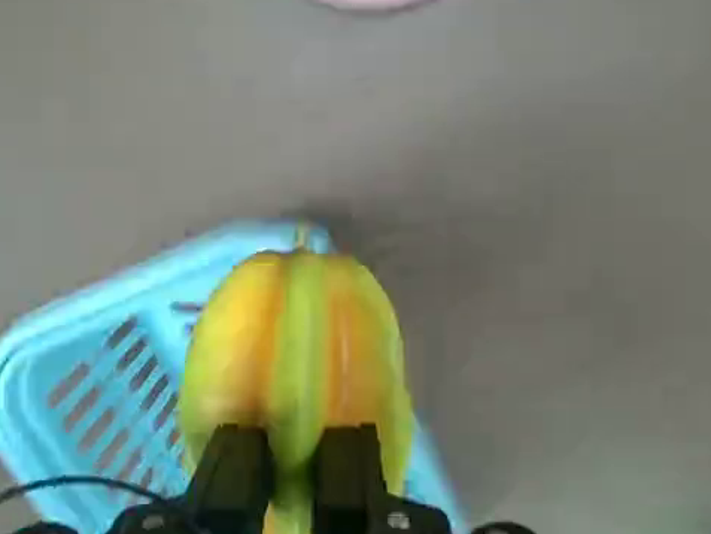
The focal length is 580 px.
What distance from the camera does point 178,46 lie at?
0.42 m

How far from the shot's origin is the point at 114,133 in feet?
1.47

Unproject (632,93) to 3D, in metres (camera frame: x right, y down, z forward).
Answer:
(0.203, -0.127, 0.430)

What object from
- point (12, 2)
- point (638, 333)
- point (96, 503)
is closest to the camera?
point (96, 503)

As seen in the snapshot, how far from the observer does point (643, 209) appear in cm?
45.7

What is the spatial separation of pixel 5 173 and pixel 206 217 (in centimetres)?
17.0

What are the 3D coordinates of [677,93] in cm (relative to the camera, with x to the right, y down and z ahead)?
(23.5, -12.7, 42.9)

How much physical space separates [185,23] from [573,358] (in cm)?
41.3

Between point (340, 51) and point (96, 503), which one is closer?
point (96, 503)

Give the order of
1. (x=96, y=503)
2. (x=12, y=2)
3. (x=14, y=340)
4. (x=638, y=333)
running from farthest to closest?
1. (x=638, y=333)
2. (x=12, y=2)
3. (x=96, y=503)
4. (x=14, y=340)

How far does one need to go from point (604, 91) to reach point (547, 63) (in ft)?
0.16

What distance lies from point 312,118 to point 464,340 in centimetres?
22.4

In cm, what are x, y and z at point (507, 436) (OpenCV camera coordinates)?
(13.8, 15.4, 52.9)

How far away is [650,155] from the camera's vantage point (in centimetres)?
44.4

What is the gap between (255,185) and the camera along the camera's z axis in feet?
1.50

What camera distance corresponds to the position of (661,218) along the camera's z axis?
1.509 feet

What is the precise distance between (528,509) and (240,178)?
1.343 ft

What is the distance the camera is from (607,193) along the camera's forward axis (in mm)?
454

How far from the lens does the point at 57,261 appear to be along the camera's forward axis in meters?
0.48

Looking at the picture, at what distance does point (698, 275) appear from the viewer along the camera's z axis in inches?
18.68

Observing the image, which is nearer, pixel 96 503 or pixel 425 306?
pixel 96 503

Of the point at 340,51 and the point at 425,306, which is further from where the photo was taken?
the point at 425,306

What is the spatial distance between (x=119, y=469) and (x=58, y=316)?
0.495 ft
